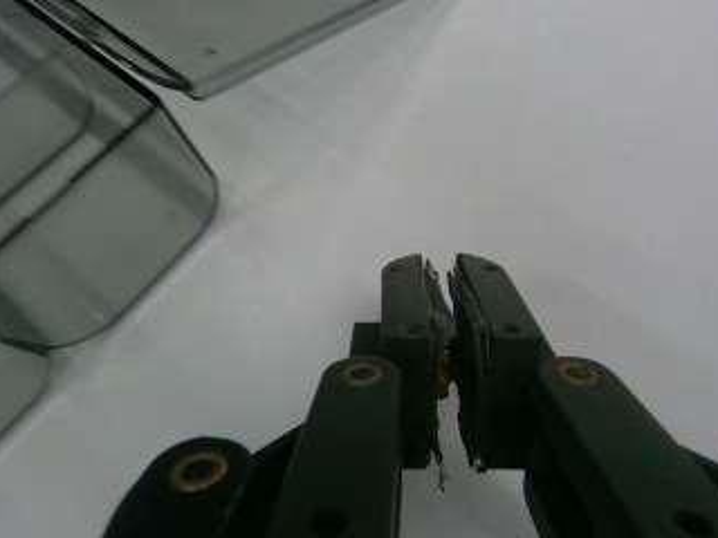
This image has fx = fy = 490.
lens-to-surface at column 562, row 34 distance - 0.16 m.
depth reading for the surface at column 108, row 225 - 0.15 m.
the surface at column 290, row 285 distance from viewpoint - 0.14 m.
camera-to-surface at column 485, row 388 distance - 0.07 m.
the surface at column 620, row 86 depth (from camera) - 0.15 m.
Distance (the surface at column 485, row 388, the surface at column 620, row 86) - 0.12 m.
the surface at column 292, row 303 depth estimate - 0.13 m.
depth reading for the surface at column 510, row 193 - 0.14 m.
